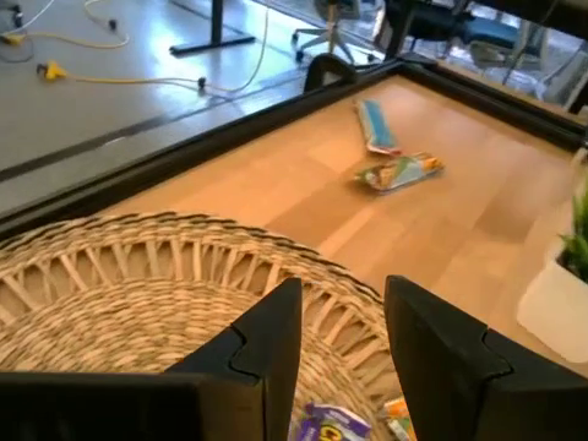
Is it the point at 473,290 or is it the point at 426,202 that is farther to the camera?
the point at 426,202

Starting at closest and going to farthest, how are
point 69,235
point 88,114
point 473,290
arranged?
point 69,235 → point 473,290 → point 88,114

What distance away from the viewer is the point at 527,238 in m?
0.402

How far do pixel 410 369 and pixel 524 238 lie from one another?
1.250 ft

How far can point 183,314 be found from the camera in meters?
0.254

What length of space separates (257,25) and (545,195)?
348.9cm

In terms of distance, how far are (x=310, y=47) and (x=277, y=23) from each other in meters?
0.609

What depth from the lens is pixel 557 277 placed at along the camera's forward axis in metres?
0.269

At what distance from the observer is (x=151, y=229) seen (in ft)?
0.992

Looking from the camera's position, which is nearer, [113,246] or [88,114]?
[113,246]

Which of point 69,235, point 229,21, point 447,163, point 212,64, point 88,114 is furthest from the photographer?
point 229,21

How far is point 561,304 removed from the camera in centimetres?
27.5

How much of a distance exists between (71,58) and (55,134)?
2.872 feet

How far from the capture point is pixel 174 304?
25.9 centimetres

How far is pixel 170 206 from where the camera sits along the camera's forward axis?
0.337m

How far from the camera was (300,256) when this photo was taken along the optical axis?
0.313 metres

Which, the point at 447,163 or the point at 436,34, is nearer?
the point at 447,163

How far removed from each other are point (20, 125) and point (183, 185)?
6.382 feet

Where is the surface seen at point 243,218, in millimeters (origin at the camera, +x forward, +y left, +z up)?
(344, 44, 1)

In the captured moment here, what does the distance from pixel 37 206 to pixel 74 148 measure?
1726mm

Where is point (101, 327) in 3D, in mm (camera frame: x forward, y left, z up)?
(237, 116, -65)

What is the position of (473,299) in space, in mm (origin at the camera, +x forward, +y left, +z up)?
(324, -147, -65)

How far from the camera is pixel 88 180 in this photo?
32.2cm
